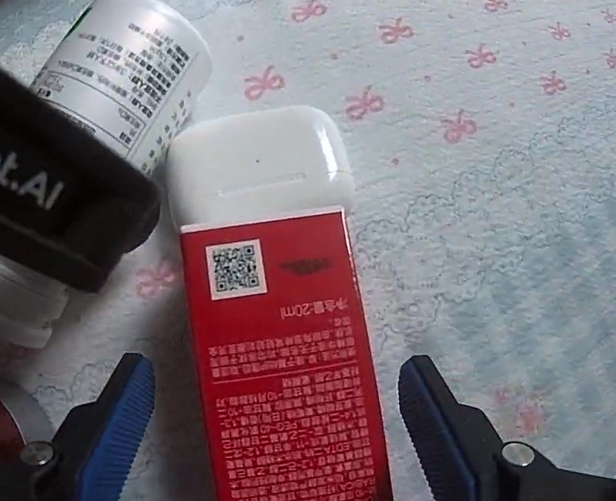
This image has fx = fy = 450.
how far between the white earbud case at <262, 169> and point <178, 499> About 8.8 cm
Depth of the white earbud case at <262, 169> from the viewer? About 11.3 cm
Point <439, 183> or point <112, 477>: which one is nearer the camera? Point <112, 477>
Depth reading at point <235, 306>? About 8.2 cm
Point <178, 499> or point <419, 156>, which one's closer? Point <178, 499>
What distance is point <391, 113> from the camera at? About 13.8 cm
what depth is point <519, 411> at About 11.8 cm
